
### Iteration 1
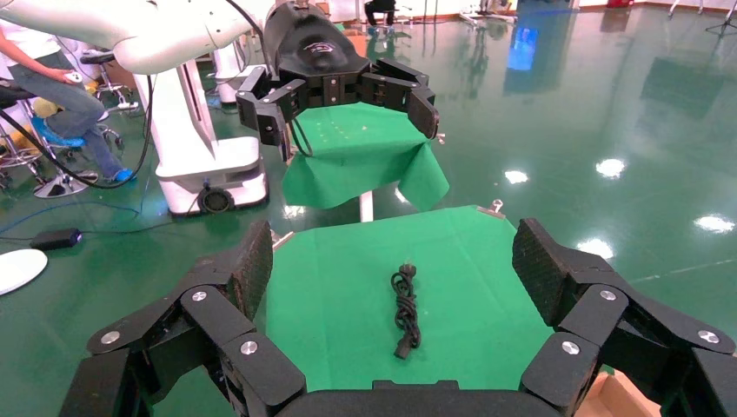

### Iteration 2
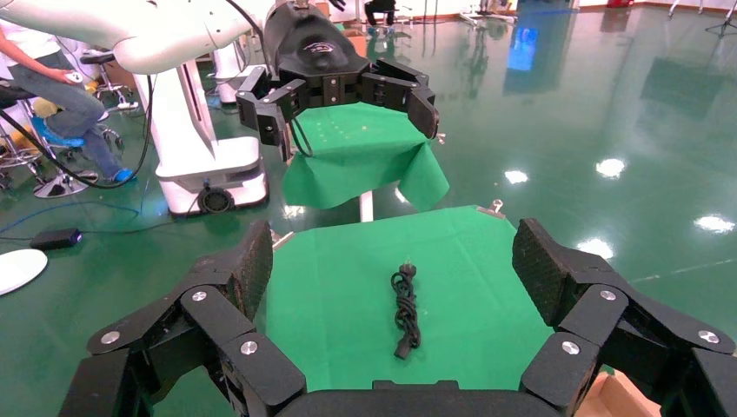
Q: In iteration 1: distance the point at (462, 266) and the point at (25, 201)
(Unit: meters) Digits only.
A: 2.22
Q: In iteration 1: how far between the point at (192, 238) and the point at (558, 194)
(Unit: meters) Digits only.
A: 1.60

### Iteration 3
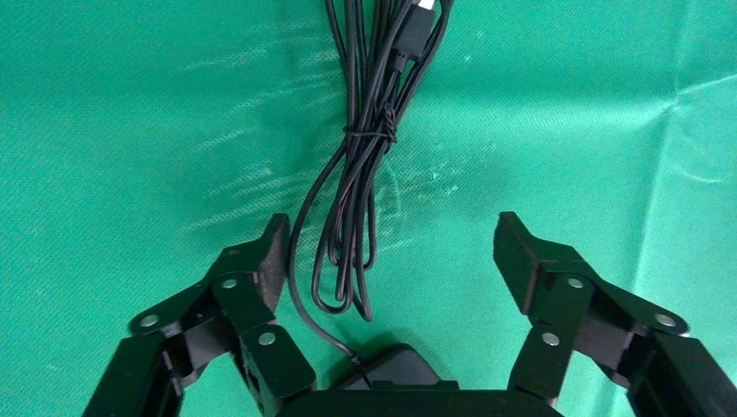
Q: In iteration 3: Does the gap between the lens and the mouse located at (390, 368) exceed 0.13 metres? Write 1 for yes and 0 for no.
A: 1
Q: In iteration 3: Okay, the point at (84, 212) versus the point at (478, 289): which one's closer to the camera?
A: point at (84, 212)
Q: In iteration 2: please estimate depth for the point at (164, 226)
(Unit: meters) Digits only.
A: 1.67
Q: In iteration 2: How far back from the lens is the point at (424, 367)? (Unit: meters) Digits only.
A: 0.57
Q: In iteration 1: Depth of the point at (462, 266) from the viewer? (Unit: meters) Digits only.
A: 0.73
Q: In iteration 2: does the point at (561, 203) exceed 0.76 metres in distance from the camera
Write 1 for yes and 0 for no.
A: 1
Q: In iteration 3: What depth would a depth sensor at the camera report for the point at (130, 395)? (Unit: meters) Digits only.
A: 0.07
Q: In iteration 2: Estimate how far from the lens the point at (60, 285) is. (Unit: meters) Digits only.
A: 1.39
